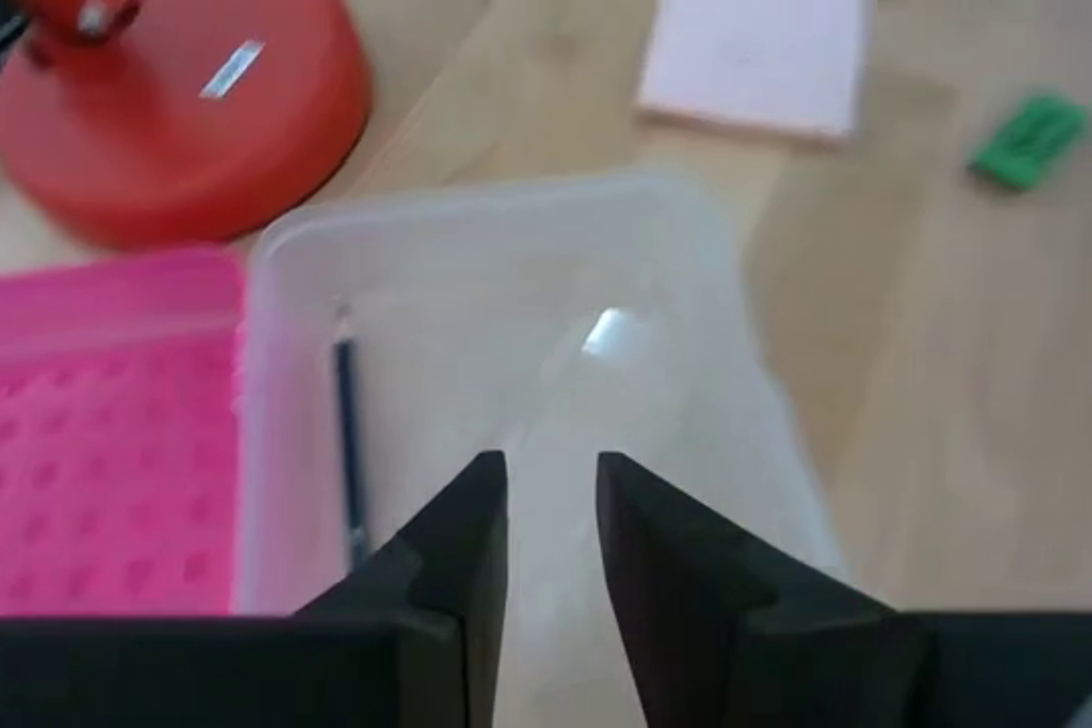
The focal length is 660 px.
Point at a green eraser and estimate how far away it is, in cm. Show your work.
Location: (1028, 140)
Edges: (1006, 119), (1054, 165)
Apparent size = √((1054 − 1006)² + (165 − 119)²) = 66 px
Real size ≈ 2.2 cm
Distance = focal length × real size / apparent size = 660 × 2.2 / 66 = 22.0 cm
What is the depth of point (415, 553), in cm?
7.1
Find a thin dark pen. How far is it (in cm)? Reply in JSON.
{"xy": [344, 437], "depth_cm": 19.4}
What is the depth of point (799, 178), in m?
0.229
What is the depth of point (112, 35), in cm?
20.9
